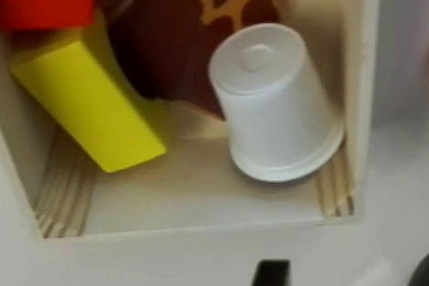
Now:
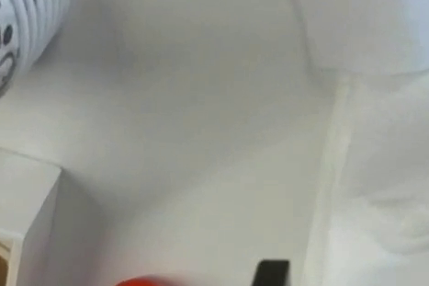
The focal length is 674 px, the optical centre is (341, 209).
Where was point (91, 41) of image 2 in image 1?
out of view
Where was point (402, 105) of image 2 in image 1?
out of view
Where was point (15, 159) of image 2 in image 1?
out of view
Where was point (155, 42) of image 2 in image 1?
out of view
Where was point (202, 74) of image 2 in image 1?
out of view
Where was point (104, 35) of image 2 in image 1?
out of view
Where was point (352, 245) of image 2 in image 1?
out of view
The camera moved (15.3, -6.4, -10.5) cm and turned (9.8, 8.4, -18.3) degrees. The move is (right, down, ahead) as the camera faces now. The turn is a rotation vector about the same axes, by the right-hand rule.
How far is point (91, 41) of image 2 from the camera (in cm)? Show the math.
Match in image 1: out of view, so can't triangulate
Depth by eye ~ 32.0 cm
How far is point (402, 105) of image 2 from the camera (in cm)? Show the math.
Match in image 1: out of view, so can't triangulate
Depth by eye ~ 32.9 cm
